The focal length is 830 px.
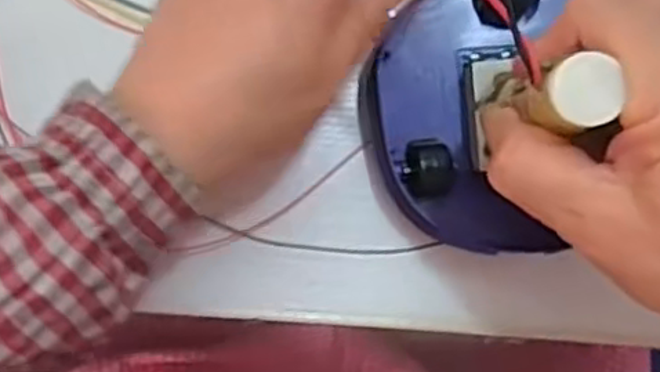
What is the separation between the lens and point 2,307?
0.748 ft

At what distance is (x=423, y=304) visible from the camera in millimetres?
336

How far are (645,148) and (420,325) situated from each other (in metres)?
0.13

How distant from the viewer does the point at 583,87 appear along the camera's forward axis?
243mm

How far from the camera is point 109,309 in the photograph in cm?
24.6

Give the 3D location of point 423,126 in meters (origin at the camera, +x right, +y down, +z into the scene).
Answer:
(0.035, -0.023, 0.323)

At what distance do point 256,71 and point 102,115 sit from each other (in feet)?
0.16

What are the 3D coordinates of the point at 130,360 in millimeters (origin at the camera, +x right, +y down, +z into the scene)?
(-117, 102, 472)

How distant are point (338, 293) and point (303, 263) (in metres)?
0.02

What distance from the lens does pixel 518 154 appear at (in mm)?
260

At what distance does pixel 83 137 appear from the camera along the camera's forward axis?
249mm

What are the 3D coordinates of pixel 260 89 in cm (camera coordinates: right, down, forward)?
(-2.2, -3.0, 25.8)

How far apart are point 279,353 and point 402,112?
23.4 centimetres

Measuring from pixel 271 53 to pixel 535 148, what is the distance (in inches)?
3.33

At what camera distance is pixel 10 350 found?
0.744 ft

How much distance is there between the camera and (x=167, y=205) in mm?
250

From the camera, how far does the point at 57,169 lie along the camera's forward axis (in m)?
0.24
